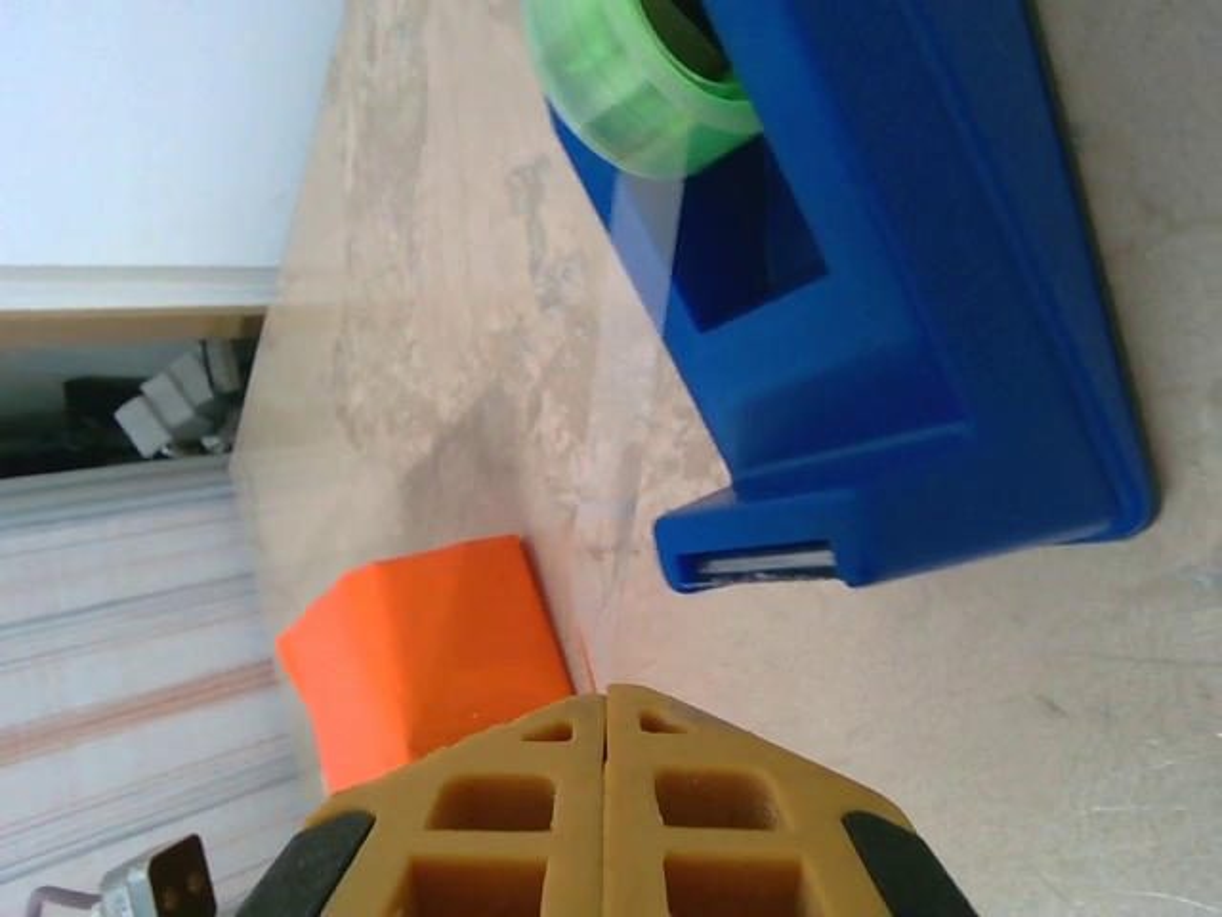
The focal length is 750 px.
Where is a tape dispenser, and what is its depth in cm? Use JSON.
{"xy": [917, 325], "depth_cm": 10.2}
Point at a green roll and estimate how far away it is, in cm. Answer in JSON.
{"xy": [631, 96], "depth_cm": 10.7}
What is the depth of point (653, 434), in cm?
22.9
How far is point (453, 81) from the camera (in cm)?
30.5
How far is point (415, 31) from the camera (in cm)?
32.6
